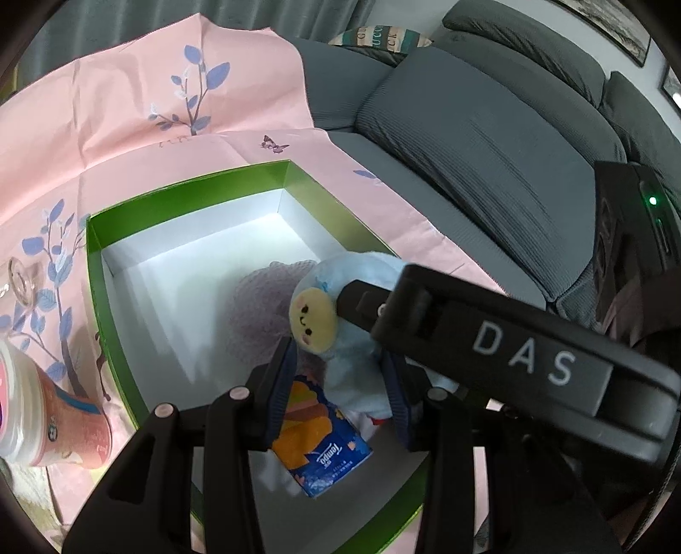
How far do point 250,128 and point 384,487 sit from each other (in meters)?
0.555

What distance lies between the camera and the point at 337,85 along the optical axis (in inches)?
20.11

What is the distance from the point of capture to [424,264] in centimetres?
33.0

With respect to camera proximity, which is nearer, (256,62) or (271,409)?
(271,409)

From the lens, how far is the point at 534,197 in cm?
41.2

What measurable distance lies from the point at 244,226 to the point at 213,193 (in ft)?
0.192

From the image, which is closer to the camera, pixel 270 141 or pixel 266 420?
pixel 266 420

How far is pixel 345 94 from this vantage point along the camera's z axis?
0.542 metres

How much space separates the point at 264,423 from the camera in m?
0.068

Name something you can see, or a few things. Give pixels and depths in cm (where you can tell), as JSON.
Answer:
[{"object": "pink cup", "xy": [43, 417]}, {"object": "grey sofa", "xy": [490, 148], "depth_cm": 43.6}, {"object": "pink cloth", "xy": [127, 128]}, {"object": "plush", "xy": [316, 321], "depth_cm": 11.2}, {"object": "purple mesh puff", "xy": [264, 311]}, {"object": "tissue pack", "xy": [320, 447], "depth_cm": 12.9}]

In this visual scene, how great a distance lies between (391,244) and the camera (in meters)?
0.330

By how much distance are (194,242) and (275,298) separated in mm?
122

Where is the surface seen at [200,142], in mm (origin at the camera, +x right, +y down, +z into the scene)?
(-226, -218, 332)

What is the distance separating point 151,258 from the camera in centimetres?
19.1

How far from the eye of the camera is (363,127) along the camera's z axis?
58.3 cm

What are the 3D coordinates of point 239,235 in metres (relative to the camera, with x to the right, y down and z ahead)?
(-0.101, -0.043, 0.243)

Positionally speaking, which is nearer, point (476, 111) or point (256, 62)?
point (256, 62)

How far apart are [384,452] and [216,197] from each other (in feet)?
0.817
